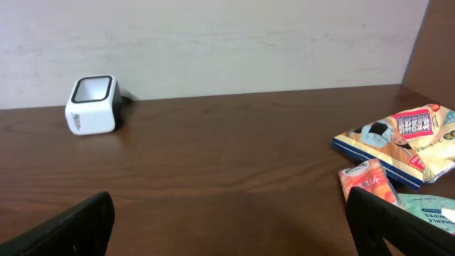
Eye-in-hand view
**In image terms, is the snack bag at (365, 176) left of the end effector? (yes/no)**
no

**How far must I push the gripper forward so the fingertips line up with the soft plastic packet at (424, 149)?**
roughly 24.7 cm

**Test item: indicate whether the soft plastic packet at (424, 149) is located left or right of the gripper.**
right

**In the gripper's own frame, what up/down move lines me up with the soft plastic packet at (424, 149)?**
11.3 cm down

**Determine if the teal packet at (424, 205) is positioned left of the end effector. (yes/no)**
no

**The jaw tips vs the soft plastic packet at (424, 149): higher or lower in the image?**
lower

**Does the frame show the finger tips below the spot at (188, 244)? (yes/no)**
no

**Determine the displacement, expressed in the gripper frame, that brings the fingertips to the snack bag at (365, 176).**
18.2 cm right, 11.3 cm down, 17.5 cm forward

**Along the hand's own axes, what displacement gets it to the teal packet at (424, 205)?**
22.9 cm right, 12.2 cm down, 13.2 cm forward

